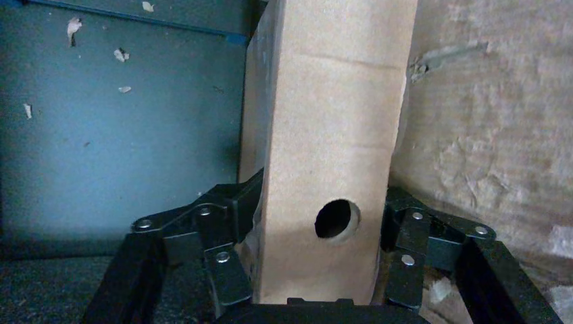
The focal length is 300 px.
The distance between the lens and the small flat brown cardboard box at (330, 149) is 115 mm.
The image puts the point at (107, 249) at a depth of 242 mm.
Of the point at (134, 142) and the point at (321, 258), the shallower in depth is the point at (321, 258).
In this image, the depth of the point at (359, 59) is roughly 112 mm.
